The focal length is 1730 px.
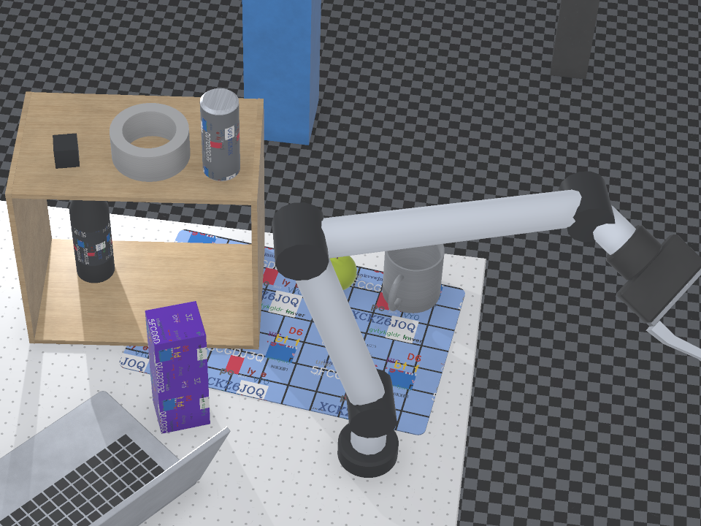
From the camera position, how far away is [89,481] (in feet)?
8.060

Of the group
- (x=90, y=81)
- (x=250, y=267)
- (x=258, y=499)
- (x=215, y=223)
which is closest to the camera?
(x=258, y=499)

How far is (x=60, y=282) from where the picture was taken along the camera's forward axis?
2.714 m

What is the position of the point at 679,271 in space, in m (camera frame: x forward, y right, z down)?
(2.389, 0.455, 0.012)

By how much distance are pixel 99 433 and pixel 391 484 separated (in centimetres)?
43.1

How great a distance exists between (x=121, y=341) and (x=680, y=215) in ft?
5.722

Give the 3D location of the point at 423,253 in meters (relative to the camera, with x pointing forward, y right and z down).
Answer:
(2.727, 0.116, -0.016)

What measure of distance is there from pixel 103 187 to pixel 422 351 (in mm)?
567

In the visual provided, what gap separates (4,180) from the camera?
3.972 meters

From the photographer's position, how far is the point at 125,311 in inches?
105.39

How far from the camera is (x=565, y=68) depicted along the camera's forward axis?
13.950 ft

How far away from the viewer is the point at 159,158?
7.866 feet

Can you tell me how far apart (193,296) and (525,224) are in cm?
62.5

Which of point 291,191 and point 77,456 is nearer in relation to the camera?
point 77,456

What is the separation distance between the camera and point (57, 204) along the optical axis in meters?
3.925

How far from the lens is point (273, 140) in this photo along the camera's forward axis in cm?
408.3

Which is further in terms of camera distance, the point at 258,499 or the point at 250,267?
the point at 250,267
